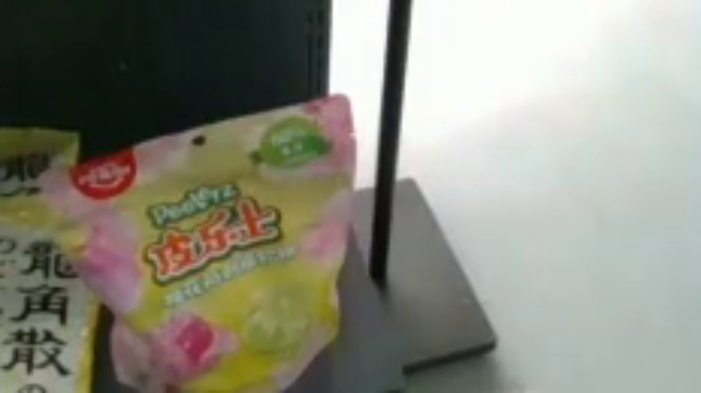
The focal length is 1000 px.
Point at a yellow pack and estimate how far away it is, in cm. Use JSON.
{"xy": [206, 213], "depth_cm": 56.1}
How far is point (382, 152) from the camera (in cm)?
114.6
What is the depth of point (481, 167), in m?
1.482
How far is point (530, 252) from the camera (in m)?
1.370
